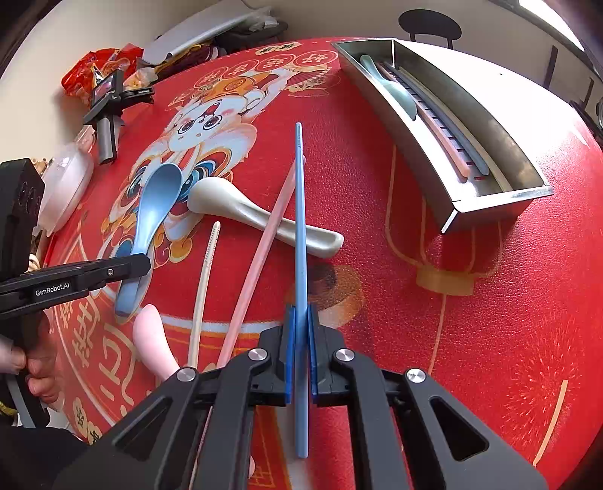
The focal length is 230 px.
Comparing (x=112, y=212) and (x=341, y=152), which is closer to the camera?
(x=341, y=152)

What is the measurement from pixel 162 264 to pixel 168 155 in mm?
161

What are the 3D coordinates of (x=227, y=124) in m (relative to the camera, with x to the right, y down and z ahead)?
(-0.086, -0.150, 0.237)

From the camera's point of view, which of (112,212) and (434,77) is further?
(112,212)

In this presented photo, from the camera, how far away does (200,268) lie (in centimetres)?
16.3

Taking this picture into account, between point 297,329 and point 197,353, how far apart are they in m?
0.082

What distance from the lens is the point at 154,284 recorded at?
0.553 ft

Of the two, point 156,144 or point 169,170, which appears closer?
point 169,170

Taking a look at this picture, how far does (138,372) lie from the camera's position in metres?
0.139

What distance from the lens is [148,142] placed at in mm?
287

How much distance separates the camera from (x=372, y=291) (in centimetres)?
12.9

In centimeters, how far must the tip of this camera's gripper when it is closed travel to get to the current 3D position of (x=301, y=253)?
3.5

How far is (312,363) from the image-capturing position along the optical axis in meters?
0.077

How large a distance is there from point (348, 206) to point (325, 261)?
4.3cm

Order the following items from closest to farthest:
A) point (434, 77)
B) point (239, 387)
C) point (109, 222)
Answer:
point (239, 387) → point (434, 77) → point (109, 222)

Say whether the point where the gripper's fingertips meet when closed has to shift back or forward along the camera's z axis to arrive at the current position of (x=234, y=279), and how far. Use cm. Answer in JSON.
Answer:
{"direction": "forward", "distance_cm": 2.3}

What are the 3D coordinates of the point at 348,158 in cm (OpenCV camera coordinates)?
(3.9, -7.4, 17.2)

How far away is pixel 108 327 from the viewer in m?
0.164

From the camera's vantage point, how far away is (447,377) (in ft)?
0.319

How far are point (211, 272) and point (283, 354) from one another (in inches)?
4.01

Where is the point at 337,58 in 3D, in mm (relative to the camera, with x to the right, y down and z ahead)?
(58, -296, 264)

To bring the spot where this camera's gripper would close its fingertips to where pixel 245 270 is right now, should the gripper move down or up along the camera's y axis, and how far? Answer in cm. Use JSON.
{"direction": "up", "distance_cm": 2.3}

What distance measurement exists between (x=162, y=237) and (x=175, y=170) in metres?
0.069

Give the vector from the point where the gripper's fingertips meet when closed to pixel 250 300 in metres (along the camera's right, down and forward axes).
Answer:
(-0.033, -0.005, 0.015)

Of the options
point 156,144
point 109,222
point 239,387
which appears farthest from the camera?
point 156,144

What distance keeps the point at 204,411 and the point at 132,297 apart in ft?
0.513

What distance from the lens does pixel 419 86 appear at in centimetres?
19.3
